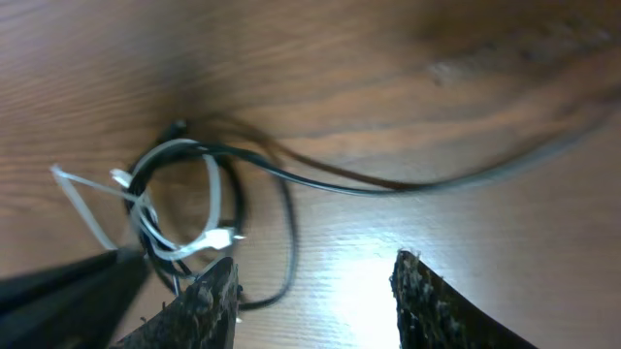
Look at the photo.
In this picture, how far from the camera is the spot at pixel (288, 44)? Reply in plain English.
I'd say 21.4 cm.

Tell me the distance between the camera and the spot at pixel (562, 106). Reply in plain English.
Depth: 16.4 cm.

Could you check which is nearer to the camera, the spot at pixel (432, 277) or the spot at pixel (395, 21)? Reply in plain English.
The spot at pixel (432, 277), it seems.

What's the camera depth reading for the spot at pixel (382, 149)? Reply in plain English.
I'd estimate 20.3 cm.

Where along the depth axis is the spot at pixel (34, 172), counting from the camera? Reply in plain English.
34.8 cm or so.

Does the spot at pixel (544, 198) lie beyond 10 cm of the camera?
yes

